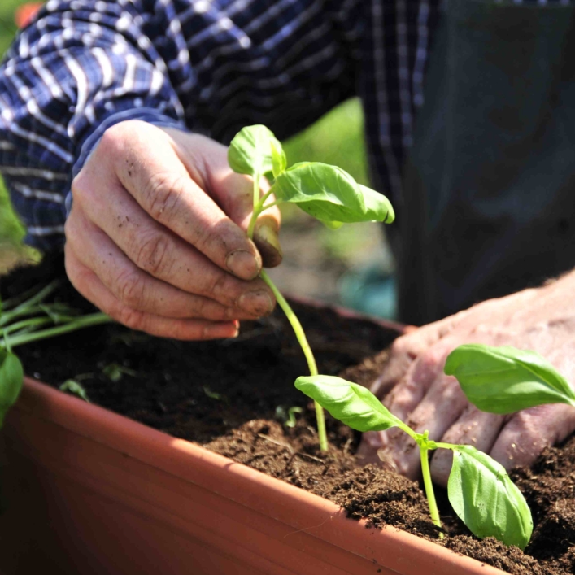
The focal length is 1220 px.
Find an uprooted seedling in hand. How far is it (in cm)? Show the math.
Position in the image: (307, 196)
Opposite edges: (263, 125), (326, 447)
Size in pixels = √((326 - 263)² + (447 - 125)²) = 328 px
True size ≈ 19.0 cm
Distance from the camera = focal length · true size / size in pixels = 1220 · 19.0 / 328 = 70.7 cm
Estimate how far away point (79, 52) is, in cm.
98.3
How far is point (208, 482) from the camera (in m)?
0.71
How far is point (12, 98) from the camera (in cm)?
97.0
